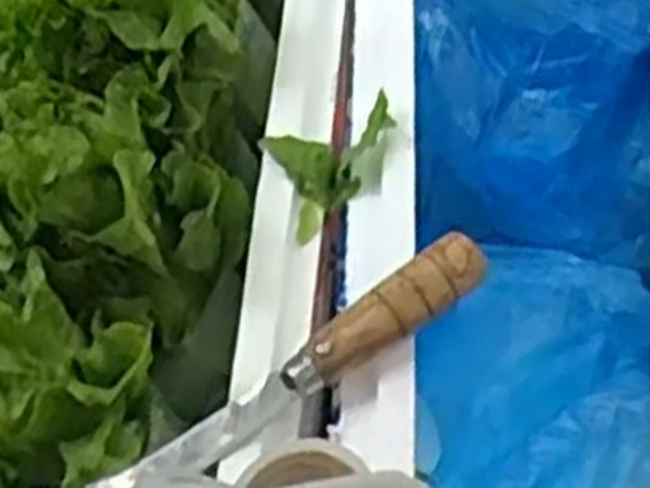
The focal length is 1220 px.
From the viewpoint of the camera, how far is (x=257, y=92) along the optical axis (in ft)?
2.266

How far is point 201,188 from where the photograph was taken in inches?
21.80

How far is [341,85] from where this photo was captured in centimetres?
61.4

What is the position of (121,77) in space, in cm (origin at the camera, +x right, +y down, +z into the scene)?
(-9.4, -7.6, 56.2)

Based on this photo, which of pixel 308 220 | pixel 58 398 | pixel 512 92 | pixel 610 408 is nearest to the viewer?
pixel 58 398

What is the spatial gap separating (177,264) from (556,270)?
24.8 centimetres

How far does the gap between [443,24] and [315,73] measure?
0.139m

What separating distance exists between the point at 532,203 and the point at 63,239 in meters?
0.321

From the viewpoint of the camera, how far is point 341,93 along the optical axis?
24.17 inches

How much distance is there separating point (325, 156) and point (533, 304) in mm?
176

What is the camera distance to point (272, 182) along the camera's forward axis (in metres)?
0.568

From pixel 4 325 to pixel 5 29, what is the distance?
0.518 feet

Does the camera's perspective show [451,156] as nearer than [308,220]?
No

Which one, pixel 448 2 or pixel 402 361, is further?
pixel 448 2

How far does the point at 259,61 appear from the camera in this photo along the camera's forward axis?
696 millimetres

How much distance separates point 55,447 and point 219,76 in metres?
0.206

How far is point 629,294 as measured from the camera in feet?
2.346

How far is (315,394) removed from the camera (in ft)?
1.635

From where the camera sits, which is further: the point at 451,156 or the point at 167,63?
the point at 451,156

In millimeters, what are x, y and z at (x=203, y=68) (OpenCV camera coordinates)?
(-60, -87, 603)

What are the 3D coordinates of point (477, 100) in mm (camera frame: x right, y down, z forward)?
(89, -84, 715)

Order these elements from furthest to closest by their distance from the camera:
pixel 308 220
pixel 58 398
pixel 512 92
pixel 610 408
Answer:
pixel 512 92, pixel 610 408, pixel 308 220, pixel 58 398

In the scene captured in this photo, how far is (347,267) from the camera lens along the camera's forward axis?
21.89 inches
